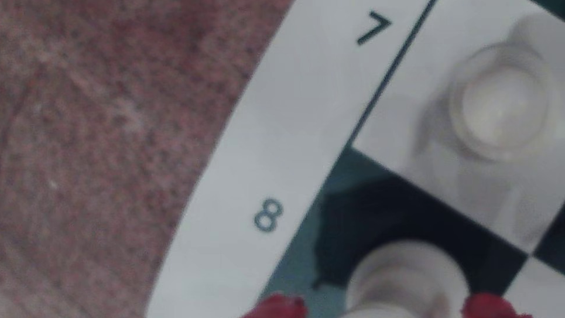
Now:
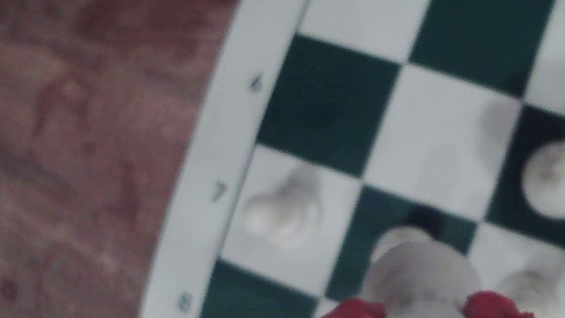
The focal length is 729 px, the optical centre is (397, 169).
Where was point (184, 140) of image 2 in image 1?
out of view
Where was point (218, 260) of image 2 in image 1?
[346, 153]
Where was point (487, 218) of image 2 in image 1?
out of view
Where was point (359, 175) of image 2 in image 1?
out of view
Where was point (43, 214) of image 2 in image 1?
[30, 17]
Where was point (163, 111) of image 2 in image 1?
out of view
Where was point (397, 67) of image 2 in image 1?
out of view
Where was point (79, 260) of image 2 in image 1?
[78, 104]
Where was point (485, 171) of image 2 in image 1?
out of view
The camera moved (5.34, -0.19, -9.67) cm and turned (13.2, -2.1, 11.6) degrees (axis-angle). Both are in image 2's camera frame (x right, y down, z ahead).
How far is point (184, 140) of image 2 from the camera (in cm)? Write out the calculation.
Match in image 1: out of view, so can't triangulate
Depth: about 22.3 cm
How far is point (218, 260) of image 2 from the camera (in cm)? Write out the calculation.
Match in image 1: (346, 153)
Lens distortion: too large to triangulate
Depth: about 21.8 cm
